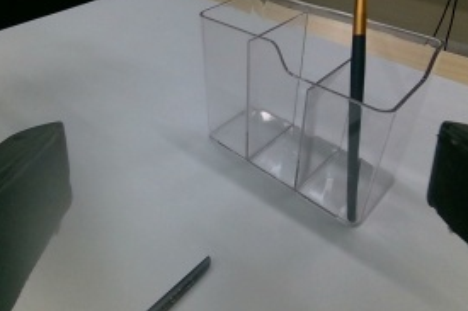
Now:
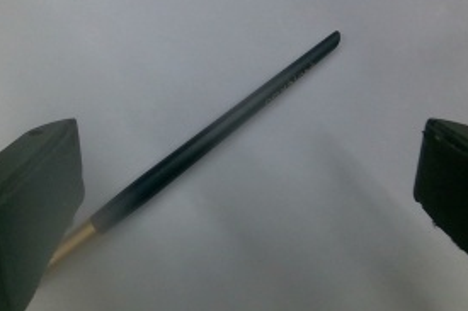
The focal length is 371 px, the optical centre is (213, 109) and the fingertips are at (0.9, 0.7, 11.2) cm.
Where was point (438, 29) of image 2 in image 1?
[276, 247]
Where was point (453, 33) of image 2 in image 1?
[287, 248]
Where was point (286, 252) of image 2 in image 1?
out of view
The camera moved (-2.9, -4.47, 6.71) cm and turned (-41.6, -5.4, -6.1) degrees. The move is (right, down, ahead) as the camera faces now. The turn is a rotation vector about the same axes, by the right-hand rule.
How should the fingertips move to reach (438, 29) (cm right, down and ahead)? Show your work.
Same point in image 1: (276, 247)
Lens distortion: small
Corrected for the turn = (276, 247) rotated by (41.6, 5.4, 6.1) degrees = (314, -26)
Parallax in x = 314 − 438 = -124 px
Pixels from centre = 314 − 213 = 101 px
Depth = (focal length × move right − pixels from centre × move ahead) ÷ parallax = (371 × (-2.9) − 101 × 6.71) ÷ (-124) = (-1075.9 − 677.71) ÷ (-124) = -1753.61 ÷ (-124) = 14.1 cm
Right of the camera = (x − centre x) × depth ÷ focal length = (438 − 213) × 14.1 ÷ 371 = 8.6 cm
Down from the camera = (y − centre y) × depth ÷ focal length = (29 − 109) × 14.1 ÷ 371 = -3.0 cm
From the fingertips = (right, down, depth) − fingertips = (8.6, -3.0, 14.1) − (0.9, 0.7, 11.2) = (7.7, -3.7, 2.9) cm
Between the fingers? no
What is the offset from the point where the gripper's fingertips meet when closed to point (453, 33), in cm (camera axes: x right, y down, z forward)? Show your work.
Same point in image 1: (287, 248)
Lens distortion: small
Corrected for the turn = (287, 248) rotated by (41.6, 5.4, 6.1) degrees = (325, -24)
Parallax in x = 325 − 453 = -128 px
Pixels from centre = 325 − 213 = 112 px
Depth = (focal length × move right − pixels from centre × move ahead) ÷ parallax = (371 × (-2.9) − 112 × 6.71) ÷ (-128) = (-1075.9 − 751.52) ÷ (-128) = -1827.42 ÷ (-128) = 14.3 cm
Right of the camera = (x − centre x) × depth ÷ focal length = (453 − 213) × 14.3 ÷ 371 = 9.3 cm
Down from the camera = (y − centre y) × depth ÷ focal length = (33 − 109) × 14.3 ÷ 371 = -2.9 cm
From the fingertips = (right, down, depth) − fingertips = (9.3, -2.9, 14.3) − (0.9, 0.7, 11.2) = (8.4, -3.6, 3.1) cm
Between the fingers? no
